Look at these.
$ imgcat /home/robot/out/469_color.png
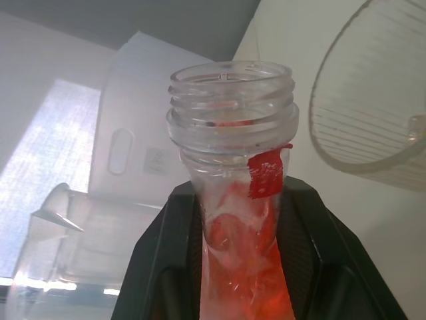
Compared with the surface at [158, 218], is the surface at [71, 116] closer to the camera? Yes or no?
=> No.
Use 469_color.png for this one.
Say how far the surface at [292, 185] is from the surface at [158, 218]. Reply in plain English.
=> 1.6 inches
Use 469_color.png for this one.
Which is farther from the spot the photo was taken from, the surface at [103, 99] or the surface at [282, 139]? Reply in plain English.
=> The more distant is the surface at [103, 99].
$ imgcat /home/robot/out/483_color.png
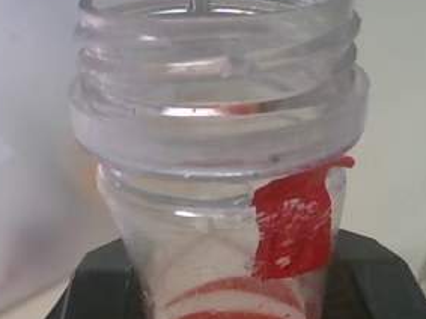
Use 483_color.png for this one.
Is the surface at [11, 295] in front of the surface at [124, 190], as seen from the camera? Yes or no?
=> No.
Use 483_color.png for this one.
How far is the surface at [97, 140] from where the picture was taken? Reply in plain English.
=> Approximately 2.8 inches.
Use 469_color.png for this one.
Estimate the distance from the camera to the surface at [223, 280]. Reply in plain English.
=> Roughly 3.4 inches.
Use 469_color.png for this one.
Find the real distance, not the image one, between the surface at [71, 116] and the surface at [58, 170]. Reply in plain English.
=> Somewhere around 5.1 inches.
